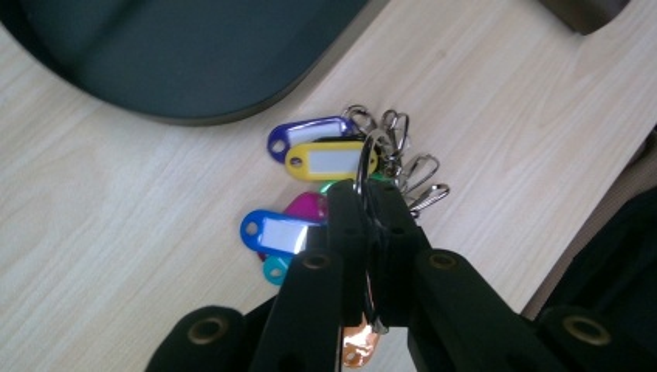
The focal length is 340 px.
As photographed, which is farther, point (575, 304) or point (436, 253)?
point (575, 304)

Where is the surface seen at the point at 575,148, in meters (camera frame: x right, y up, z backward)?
(0.166, 0.026, -0.224)

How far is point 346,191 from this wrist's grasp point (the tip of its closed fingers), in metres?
0.01

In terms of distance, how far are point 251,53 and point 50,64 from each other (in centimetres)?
8.8

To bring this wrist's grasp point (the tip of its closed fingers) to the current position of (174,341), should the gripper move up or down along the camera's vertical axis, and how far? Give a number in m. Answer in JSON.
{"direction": "down", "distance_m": 0.017}

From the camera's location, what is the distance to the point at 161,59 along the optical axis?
167 millimetres

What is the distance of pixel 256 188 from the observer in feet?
0.59

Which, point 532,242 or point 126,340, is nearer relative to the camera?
point 126,340

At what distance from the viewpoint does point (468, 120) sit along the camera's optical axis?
0.21 meters

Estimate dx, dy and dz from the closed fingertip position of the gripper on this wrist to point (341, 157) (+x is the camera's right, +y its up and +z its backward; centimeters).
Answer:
(-0.3, 2.3, -6.3)

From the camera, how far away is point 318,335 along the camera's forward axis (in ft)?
0.17

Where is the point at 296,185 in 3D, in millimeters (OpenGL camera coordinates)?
(-18, 1, -184)

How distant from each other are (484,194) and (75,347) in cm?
23.8

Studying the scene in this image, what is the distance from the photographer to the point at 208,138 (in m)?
0.17

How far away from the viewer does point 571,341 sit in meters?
0.05

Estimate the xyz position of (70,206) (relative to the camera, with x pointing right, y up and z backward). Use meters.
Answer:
(-0.124, -0.010, -0.161)

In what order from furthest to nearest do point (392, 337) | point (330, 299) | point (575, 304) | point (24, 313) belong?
point (575, 304)
point (392, 337)
point (24, 313)
point (330, 299)

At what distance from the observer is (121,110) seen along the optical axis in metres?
0.16

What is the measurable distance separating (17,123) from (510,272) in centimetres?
28.2

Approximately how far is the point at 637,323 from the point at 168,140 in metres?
0.36

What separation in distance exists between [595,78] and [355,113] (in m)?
0.17

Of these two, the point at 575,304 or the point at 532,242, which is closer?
the point at 532,242

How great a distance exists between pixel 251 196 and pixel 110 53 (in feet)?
0.32

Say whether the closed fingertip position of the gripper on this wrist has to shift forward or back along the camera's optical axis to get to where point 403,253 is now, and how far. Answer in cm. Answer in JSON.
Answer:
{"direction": "back", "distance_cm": 3.4}

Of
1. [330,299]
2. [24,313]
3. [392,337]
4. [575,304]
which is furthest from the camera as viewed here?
[575,304]

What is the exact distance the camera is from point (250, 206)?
179 millimetres

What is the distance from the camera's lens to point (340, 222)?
0.295 feet
